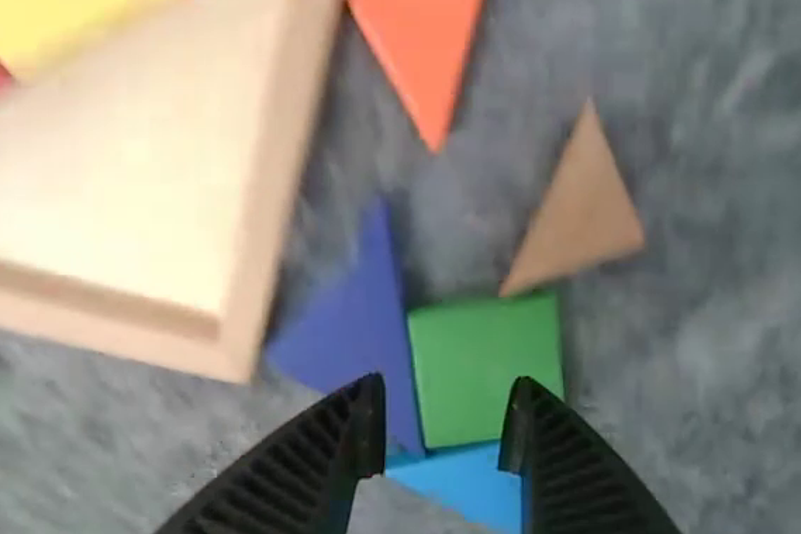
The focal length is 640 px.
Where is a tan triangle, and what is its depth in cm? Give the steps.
Location: (577, 213)
Opposite edges: (544, 197), (644, 243)
Span in the image = √((644 - 544)² + (243 - 197)²) = 110 px
True span ≈ 2.5 cm
Depth = focal length · true span / span in the image = 640 · 2.5 / 110 = 14.5 cm
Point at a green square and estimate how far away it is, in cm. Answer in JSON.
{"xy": [486, 352], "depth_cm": 15.3}
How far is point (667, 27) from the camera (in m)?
0.135
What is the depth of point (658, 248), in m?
0.151
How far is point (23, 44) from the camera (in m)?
0.133
